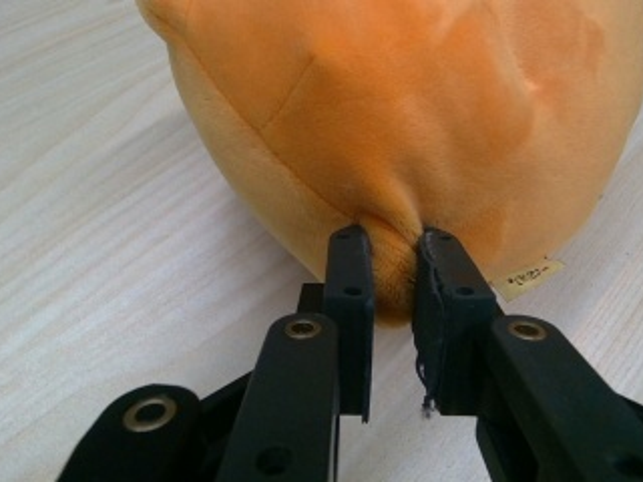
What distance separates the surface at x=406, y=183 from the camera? 9.3 centimeters.
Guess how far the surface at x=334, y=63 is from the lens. 10.1 centimeters.
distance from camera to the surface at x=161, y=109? 20.1 centimeters.
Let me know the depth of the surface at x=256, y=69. 9.9 centimeters.
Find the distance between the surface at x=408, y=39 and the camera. 10.1 centimeters.
